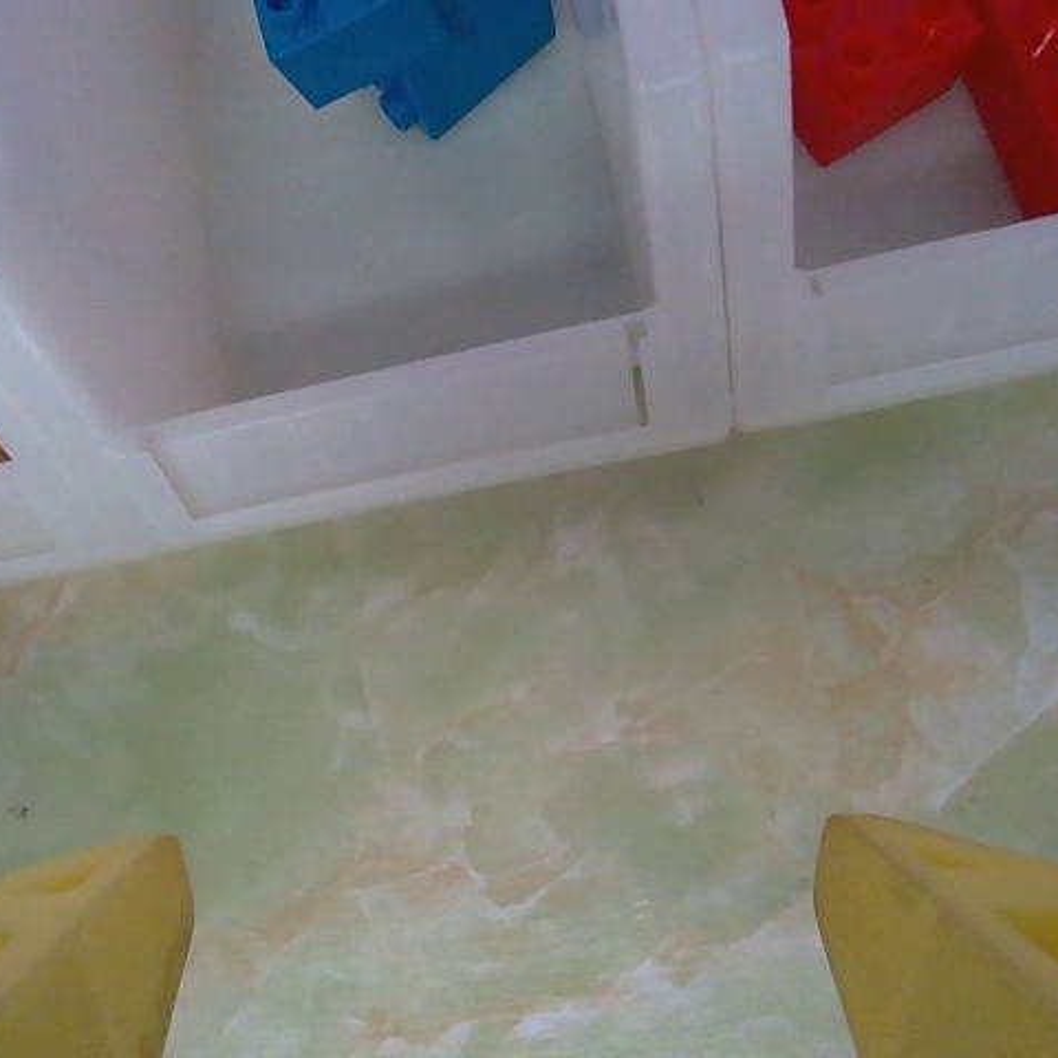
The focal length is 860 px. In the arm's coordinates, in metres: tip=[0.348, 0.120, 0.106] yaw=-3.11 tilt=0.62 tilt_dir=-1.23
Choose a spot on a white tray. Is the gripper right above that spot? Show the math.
White tray: pixel (437, 422)
Where the gripper would land: (593, 764)
Gap right in the image ≈ -0.021 m
Gap up in the image ≈ 0.066 m
Image right, in the arm's axes = (cos(yaw), sin(yaw)) = (cos(-3.11), sin(-3.11)) = (-1.000, -0.032)
Image up, in the arm's axes = (-sin(yaw), cos(yaw)) = (0.032, -1.000)
Move = gap right · image right + gap up · image up = -0.021 · (-1.000, -0.032) + 0.066 · (0.032, -1.000) = (0.023, -0.065) m
New position = tip + move = (0.348, 0.120) + (0.023, -0.065) = (0.371, 0.055) m
Distance to move = √(0.023² + (-0.065)²) = 0.069 m
Lined up (within 0.02 m)? 0.069 ≥ 0.02, so no
